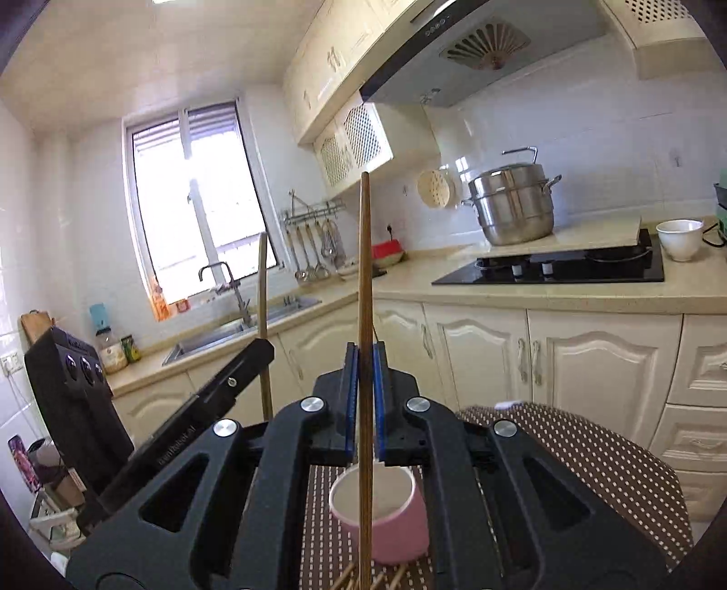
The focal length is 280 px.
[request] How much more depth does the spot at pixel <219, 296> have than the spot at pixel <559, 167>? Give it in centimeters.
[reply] Roughly 66.5 centimetres.
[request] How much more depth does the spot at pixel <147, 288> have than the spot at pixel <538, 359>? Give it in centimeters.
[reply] Roughly 68.1 centimetres.
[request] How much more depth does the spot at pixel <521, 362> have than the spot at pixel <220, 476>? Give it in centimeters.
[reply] Roughly 60.4 centimetres.
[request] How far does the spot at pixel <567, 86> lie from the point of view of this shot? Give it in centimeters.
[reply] About 64.0 centimetres from the camera.
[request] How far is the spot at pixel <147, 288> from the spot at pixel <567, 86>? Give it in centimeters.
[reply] They're about 226.2 centimetres apart.
